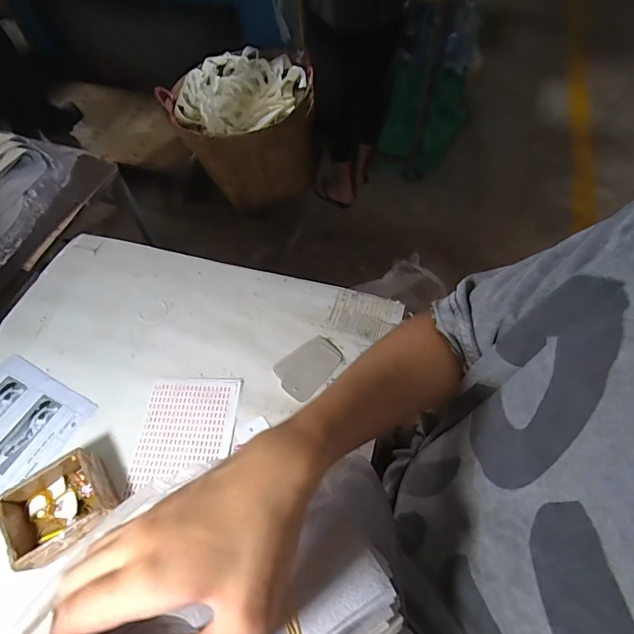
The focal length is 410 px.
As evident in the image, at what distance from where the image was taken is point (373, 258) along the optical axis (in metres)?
1.895

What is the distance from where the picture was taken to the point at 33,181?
132.9cm

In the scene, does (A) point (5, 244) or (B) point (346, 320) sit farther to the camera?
(A) point (5, 244)

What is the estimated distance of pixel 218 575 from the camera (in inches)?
8.18

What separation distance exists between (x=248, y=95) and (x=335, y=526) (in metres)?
2.170

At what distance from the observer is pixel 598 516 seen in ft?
0.684

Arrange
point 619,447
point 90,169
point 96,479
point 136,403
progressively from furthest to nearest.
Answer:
point 90,169
point 136,403
point 96,479
point 619,447

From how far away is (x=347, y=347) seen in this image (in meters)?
0.713

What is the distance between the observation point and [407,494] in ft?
1.418

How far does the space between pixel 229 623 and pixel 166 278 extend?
0.714m

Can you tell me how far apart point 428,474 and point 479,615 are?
14.0 centimetres

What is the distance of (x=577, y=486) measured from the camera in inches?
8.75

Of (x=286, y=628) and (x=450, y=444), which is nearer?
(x=286, y=628)

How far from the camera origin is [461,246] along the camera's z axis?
6.176 ft

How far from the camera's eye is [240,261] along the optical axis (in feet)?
7.448

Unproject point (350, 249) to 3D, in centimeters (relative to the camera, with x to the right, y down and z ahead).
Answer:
(15.5, -30.7, 189.1)

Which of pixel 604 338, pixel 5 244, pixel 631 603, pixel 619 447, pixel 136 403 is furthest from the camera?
pixel 5 244

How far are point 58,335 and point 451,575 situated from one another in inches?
29.69

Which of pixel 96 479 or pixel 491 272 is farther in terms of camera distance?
pixel 96 479

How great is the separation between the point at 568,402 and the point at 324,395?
0.151 m

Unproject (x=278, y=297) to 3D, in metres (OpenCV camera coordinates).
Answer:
(-0.073, -0.037, 0.788)

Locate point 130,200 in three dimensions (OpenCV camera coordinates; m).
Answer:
(-0.673, -0.419, 1.491)

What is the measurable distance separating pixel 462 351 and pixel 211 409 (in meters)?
0.446
